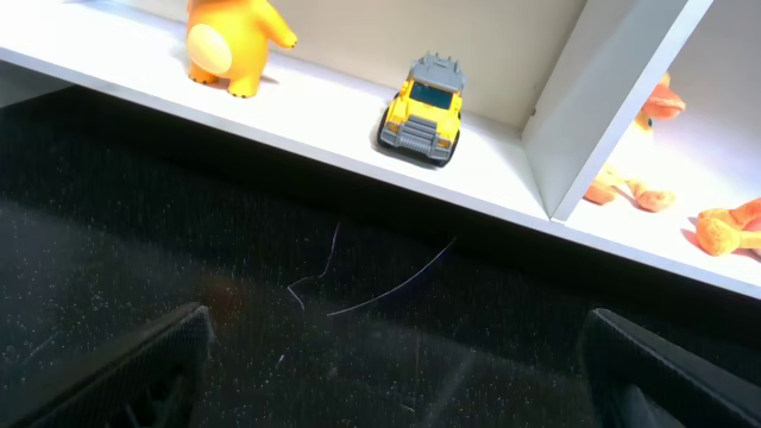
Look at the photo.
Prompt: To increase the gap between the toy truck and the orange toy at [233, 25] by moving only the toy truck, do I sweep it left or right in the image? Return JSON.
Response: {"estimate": "right"}

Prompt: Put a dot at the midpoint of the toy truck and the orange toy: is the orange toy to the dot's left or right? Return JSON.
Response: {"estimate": "left"}

